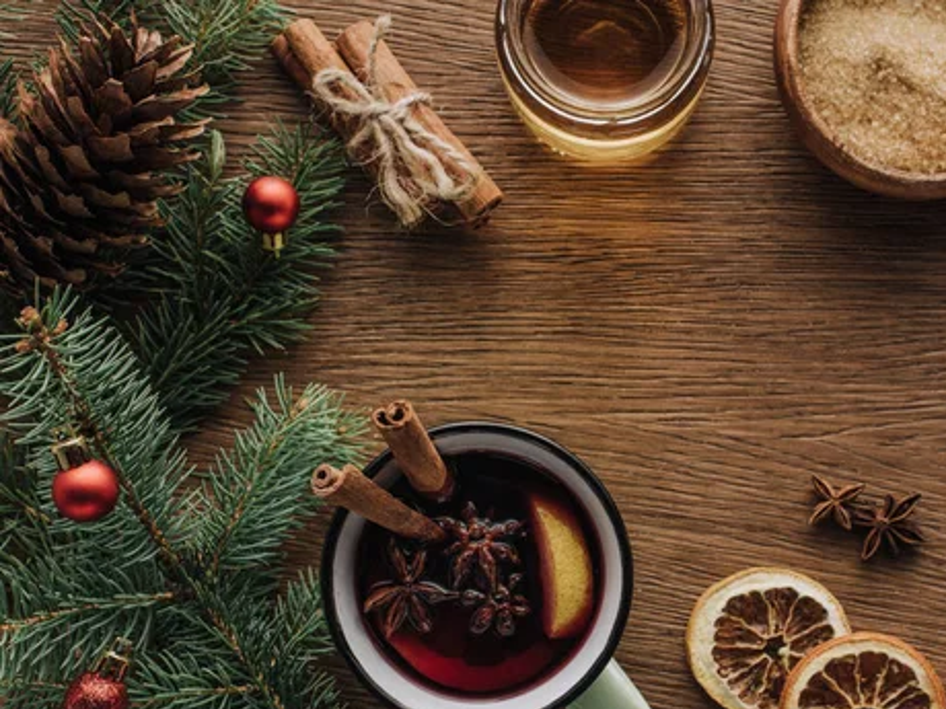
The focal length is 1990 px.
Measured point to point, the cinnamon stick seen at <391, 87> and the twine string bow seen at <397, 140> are 21 millimeters apart.
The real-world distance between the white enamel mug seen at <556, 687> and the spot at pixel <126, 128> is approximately 200 millimeters.
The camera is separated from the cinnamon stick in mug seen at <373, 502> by 533 millimeters.
